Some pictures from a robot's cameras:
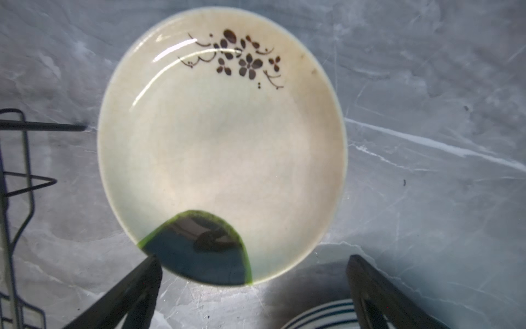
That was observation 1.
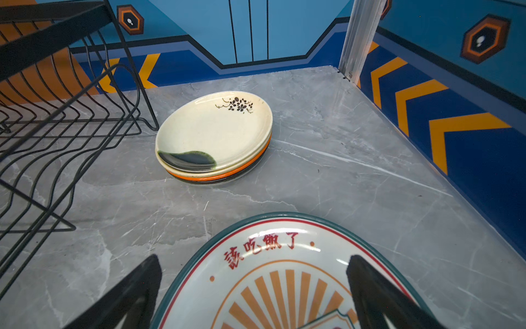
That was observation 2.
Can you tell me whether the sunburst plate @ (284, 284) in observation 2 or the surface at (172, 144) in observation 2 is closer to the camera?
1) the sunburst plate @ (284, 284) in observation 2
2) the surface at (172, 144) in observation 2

1

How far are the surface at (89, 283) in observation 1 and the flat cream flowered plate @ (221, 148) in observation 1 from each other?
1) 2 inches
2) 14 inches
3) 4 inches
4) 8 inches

4

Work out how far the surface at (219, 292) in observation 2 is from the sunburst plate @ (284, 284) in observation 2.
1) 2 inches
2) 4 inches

1

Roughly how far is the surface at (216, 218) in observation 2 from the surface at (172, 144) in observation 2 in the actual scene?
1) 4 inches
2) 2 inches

1

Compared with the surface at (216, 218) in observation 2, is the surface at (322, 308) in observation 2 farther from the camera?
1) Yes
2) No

2

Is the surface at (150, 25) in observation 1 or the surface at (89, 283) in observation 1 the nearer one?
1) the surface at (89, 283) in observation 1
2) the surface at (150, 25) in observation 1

2

